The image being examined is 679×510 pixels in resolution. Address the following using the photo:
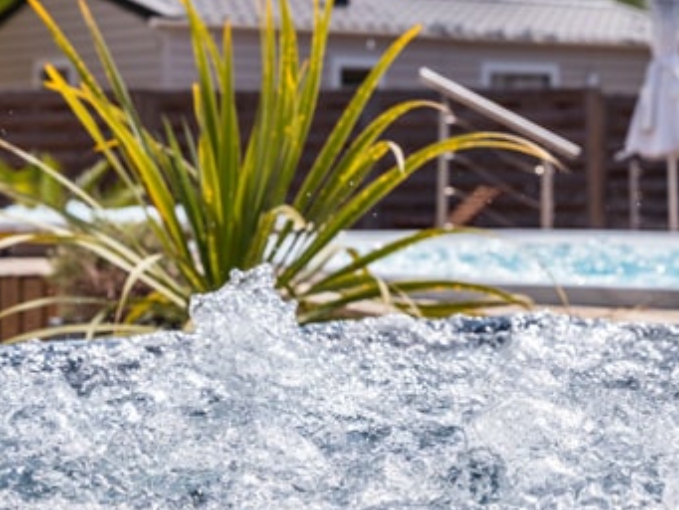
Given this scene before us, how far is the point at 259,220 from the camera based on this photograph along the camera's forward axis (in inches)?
204

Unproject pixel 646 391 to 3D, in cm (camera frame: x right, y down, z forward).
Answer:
(69, 31, 373)

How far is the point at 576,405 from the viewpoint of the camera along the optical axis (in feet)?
11.4

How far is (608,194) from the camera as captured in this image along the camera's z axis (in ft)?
51.4

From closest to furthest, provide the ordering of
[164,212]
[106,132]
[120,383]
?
[120,383], [164,212], [106,132]

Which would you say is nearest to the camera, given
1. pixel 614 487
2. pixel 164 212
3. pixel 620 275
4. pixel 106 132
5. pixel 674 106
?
pixel 614 487

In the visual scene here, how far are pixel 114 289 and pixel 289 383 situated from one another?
104 inches

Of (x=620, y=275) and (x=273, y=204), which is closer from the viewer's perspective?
(x=273, y=204)

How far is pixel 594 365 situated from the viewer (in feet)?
12.9

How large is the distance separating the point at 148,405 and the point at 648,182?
1285 cm

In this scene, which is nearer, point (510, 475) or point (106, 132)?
point (510, 475)

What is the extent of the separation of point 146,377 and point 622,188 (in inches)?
489

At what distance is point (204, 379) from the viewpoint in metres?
3.61

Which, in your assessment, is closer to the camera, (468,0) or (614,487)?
(614,487)

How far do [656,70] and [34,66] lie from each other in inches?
448

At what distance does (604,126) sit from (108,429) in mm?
12778

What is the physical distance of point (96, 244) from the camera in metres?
5.15

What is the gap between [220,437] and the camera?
323 cm

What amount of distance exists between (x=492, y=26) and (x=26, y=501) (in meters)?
18.6

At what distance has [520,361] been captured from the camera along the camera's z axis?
3992mm

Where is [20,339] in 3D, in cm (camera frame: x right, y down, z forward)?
(-92, 25, 485)

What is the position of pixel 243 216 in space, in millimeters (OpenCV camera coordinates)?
(-295, -120, 5163)

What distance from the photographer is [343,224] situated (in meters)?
5.16
